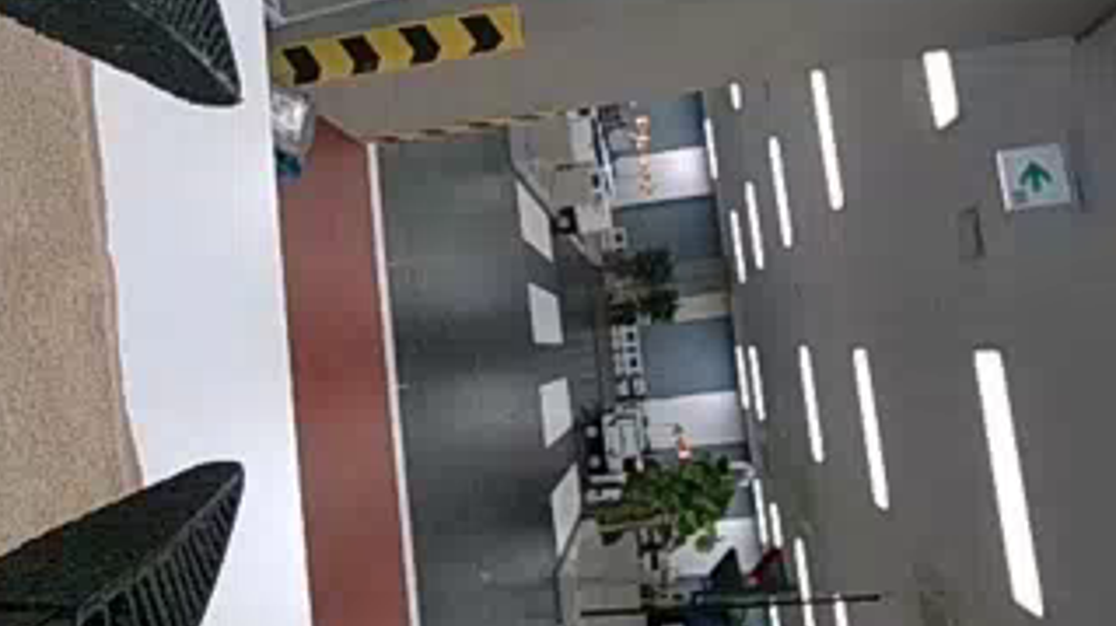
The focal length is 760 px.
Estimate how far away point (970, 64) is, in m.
3.570
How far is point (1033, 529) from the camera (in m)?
3.519
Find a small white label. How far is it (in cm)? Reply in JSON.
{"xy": [1037, 187], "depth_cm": 278.5}
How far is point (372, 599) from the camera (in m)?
2.756
